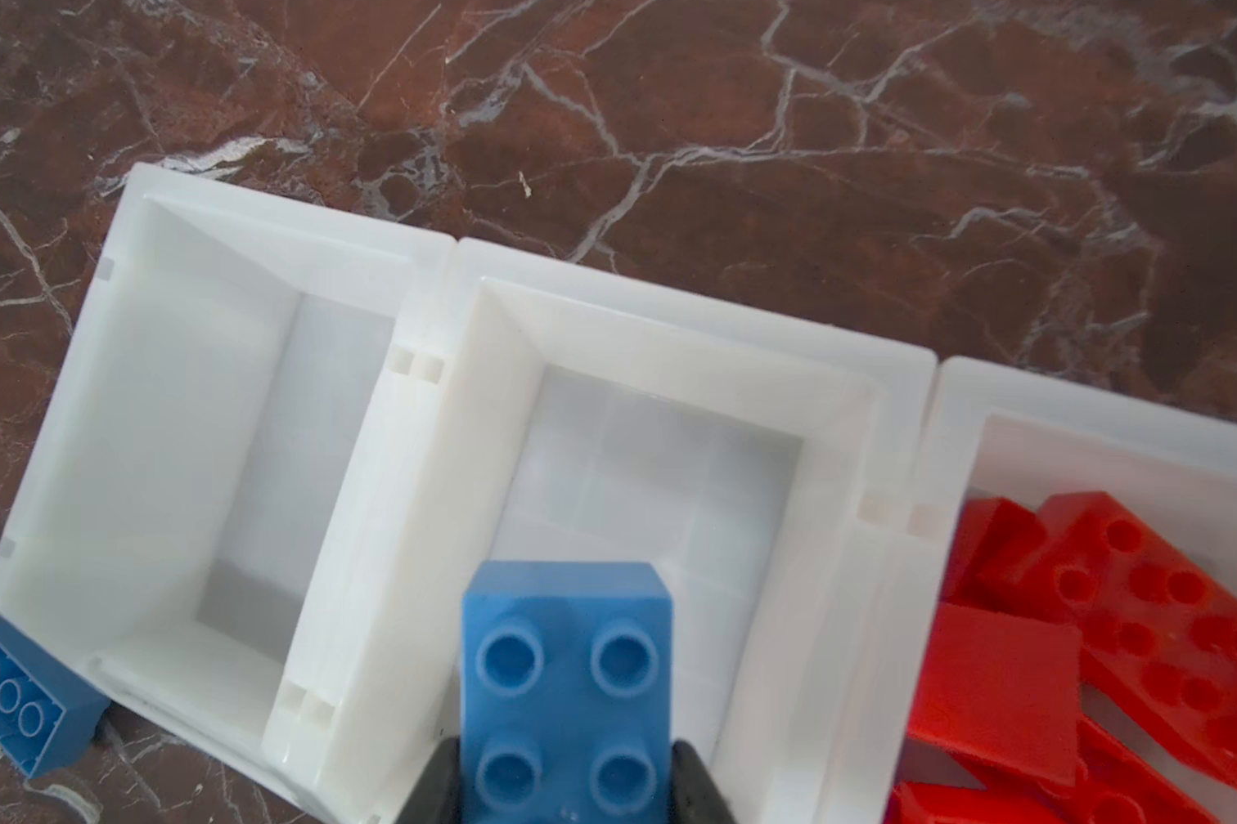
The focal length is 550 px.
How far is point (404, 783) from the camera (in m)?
0.185
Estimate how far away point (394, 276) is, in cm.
16.6
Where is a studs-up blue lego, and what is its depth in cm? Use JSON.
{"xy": [564, 743], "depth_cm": 7.7}
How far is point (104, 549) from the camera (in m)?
0.196
